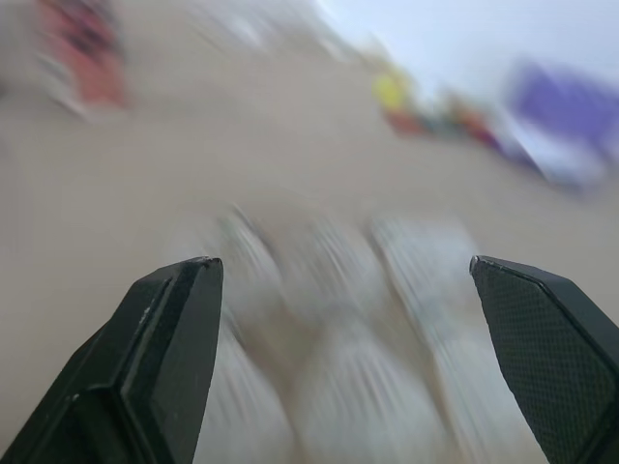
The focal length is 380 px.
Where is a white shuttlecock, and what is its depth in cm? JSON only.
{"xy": [334, 275], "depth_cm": 24.6}
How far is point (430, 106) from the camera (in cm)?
49.4
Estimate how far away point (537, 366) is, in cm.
7.5
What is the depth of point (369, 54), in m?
0.63
